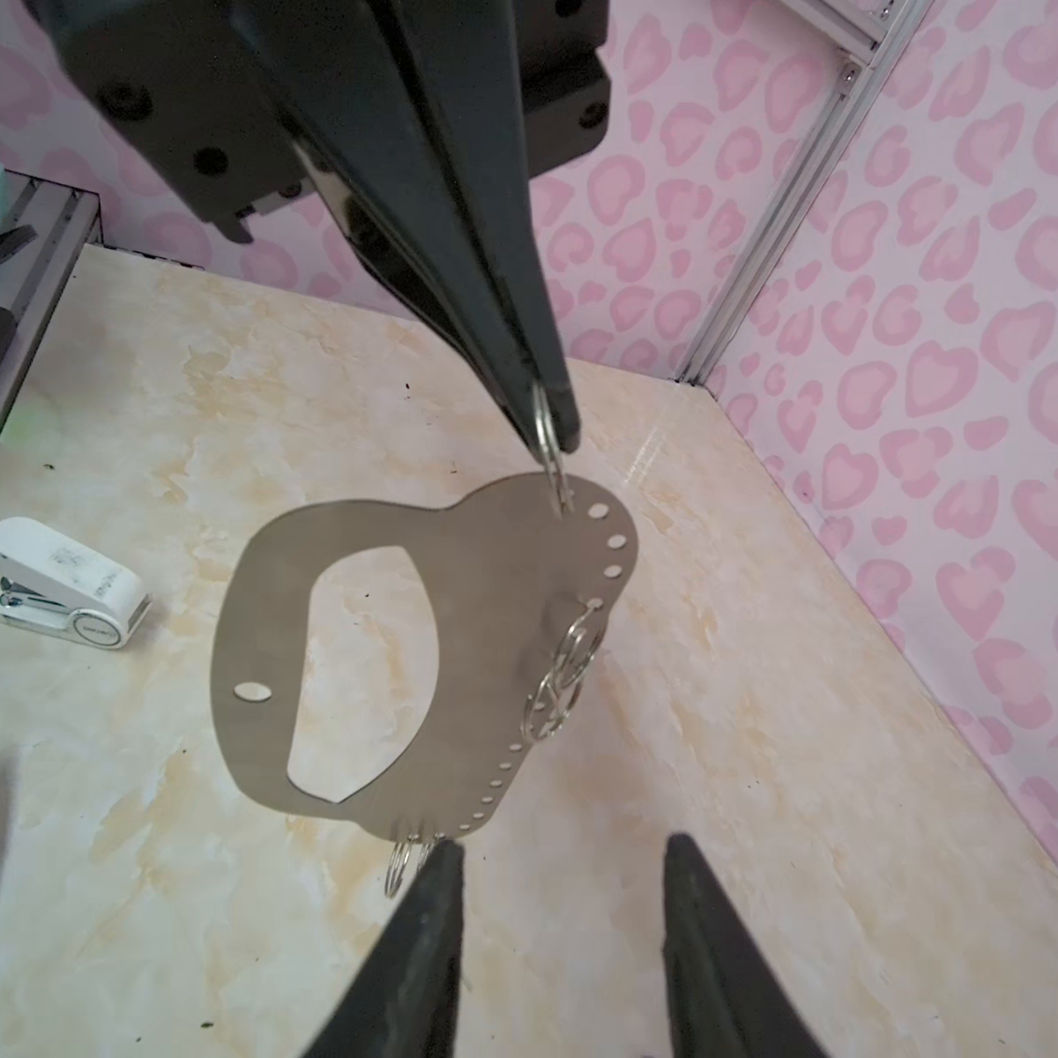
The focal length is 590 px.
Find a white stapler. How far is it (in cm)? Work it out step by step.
Position in the image: (64, 592)
Edge pixels: (38, 632), (82, 544)
Size in the image = √((82 − 38)² + (632 − 544)²) = 98 px
Actual size ≈ 4.7 cm
Distance from the camera = focal length × actual size ÷ size in the image = 590 × 4.7 ÷ 98 = 28.3 cm
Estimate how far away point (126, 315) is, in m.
0.47
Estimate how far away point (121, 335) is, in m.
0.45
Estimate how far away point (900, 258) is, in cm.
64.8
